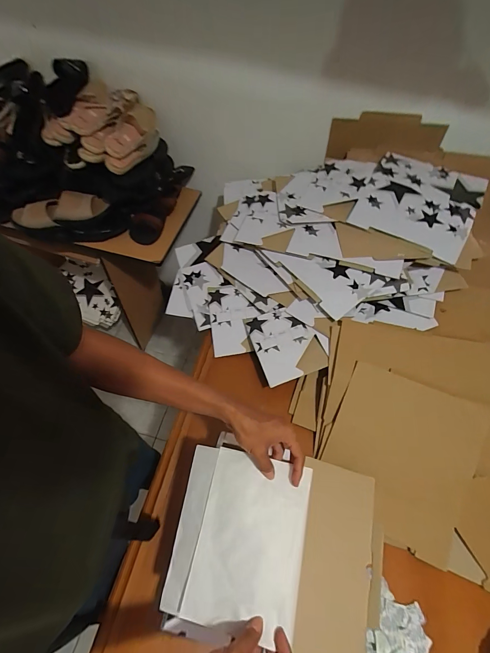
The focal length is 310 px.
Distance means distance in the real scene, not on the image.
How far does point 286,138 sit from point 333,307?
0.770 m

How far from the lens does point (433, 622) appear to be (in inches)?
21.22

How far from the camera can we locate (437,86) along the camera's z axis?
3.312 ft

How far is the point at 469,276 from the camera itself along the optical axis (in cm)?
81.4

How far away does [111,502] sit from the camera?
0.418 meters

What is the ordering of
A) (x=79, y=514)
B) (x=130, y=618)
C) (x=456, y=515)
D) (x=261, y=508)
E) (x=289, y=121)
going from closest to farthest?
(x=79, y=514) < (x=261, y=508) < (x=130, y=618) < (x=456, y=515) < (x=289, y=121)

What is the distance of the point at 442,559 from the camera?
23.00 inches

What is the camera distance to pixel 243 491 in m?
0.471

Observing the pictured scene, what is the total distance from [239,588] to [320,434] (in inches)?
13.20

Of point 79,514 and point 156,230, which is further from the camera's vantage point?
point 156,230

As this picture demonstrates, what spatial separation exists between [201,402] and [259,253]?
1.745 ft

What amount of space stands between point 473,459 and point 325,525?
33.4cm

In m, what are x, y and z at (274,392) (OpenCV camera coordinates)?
(0.071, 0.160, 0.754)

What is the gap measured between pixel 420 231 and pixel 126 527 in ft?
2.902

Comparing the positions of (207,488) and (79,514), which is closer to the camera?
(79,514)

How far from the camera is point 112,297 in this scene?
146.6 centimetres

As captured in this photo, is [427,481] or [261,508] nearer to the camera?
[261,508]

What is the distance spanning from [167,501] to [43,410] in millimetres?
418

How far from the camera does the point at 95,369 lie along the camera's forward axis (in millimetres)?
423

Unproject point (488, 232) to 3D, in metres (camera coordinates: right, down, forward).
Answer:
(0.753, -0.291, 0.985)

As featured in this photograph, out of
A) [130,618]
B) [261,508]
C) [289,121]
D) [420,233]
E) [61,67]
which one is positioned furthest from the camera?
[289,121]

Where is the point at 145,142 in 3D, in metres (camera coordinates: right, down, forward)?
(-0.316, -0.586, 0.991)

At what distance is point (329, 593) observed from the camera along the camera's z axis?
0.490m
